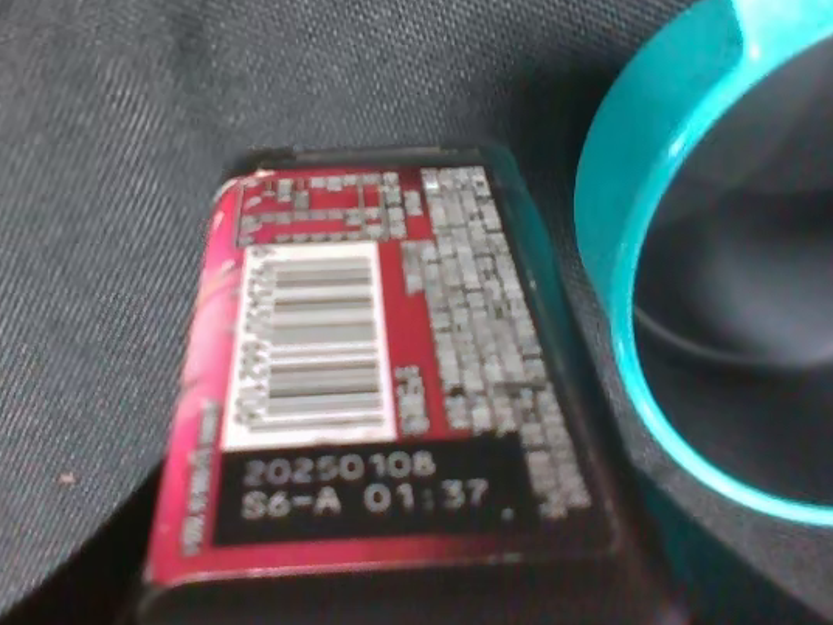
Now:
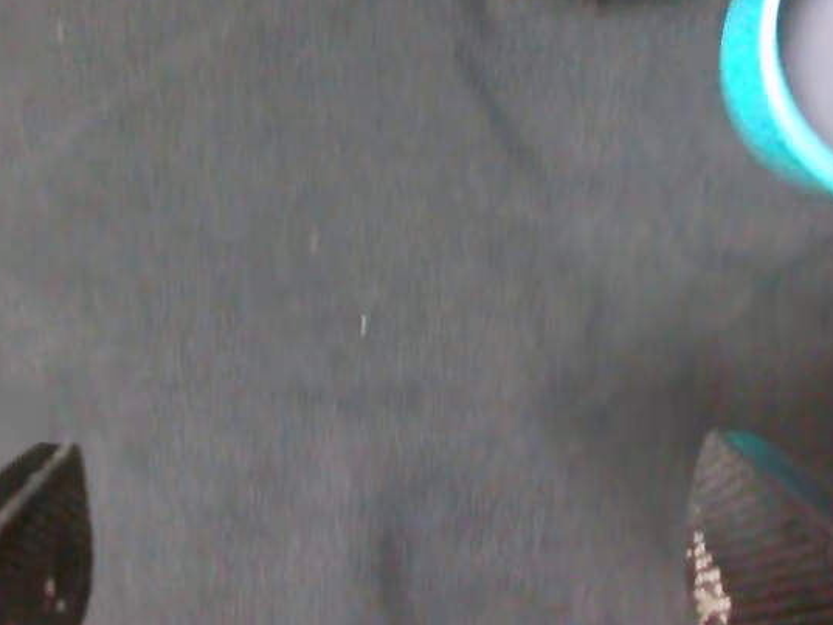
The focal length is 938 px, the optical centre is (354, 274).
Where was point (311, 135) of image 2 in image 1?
[32, 366]
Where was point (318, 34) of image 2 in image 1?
[10, 240]
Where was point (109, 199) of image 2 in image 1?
out of view
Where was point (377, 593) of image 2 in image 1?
out of view
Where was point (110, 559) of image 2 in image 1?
out of view
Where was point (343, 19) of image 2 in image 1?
[41, 217]
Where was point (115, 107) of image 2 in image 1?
out of view
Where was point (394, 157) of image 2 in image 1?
[152, 384]
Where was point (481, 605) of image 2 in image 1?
out of view
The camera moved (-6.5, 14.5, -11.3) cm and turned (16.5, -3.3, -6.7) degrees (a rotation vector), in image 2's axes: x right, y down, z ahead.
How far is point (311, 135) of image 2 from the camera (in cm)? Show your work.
In image 1: (32, 366)
Lens distortion: small
Without the rotation = (32, 366) rotated by (-16.5, 3.3, 6.7) degrees = (47, 611)
Disparity in y = 611 - 135 = 476 px
Pixels from centre = 611 - 274 = 337 px
Depth = (focal length * move down - pixels from centre * move ahead) / disparity = (938 * 14.5 - 337 * (-11.3)) / 476 = (13601 - (-3808.1)) / 476 = 17409.1 / 476 = 36.6 cm
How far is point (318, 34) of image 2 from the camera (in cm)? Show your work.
In image 1: (10, 240)
Lens distortion: small
Without the rotation = (10, 240) rotated by (-16.5, 3.3, 6.7) degrees = (53, 475)
Disparity in y = 475 - 34 = 441 px
Pixels from centre = 475 - 274 = 201 px
Depth = (focal length * move down - pixels from centre * move ahead) / disparity = (938 * 14.5 - 201 * (-11.3)) / 441 = (13601 - (-2271.3)) / 441 = 15872.3 / 441 = 36.0 cm
